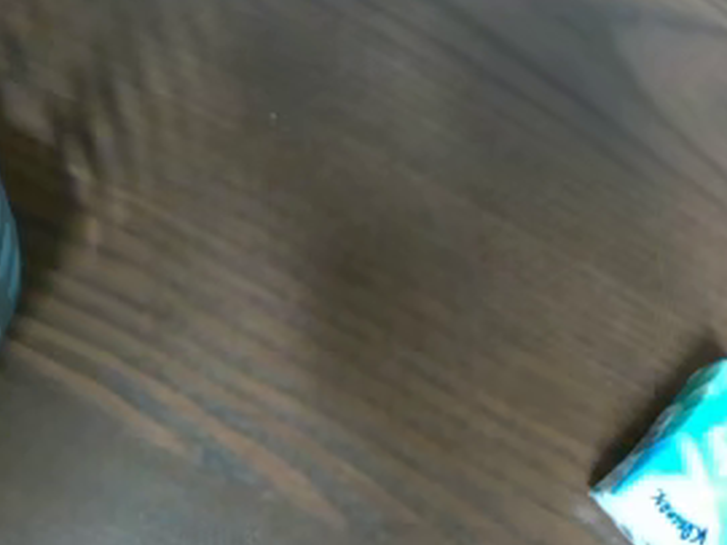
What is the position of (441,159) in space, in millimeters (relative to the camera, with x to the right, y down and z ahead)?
(34, -47, 372)

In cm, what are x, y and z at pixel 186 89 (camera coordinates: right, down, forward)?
(-6.9, -7.3, 36.7)

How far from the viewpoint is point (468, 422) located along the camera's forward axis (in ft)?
1.119

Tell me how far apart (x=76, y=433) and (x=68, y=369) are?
0.077 ft

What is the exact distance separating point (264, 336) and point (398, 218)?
0.073 meters

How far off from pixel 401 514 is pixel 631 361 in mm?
117

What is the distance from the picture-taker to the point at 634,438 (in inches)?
13.66

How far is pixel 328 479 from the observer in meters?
0.329

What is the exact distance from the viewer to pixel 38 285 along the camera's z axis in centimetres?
33.7

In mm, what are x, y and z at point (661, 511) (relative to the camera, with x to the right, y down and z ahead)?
(111, 90, 311)

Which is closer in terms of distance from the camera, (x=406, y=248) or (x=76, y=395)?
(x=76, y=395)

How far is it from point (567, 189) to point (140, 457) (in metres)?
0.204

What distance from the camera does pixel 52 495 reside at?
0.317 metres

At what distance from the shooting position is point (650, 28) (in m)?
0.405

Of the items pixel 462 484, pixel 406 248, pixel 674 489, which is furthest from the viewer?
pixel 406 248

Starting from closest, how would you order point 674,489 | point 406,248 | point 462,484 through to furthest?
point 674,489 → point 462,484 → point 406,248

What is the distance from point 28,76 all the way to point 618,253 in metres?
0.248

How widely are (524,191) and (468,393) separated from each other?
3.62 inches

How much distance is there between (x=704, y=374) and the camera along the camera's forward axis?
33.3 cm

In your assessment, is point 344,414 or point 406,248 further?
point 406,248

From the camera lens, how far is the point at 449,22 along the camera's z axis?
1.286ft

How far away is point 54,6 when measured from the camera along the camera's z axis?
1.215ft

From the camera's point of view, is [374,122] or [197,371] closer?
[197,371]
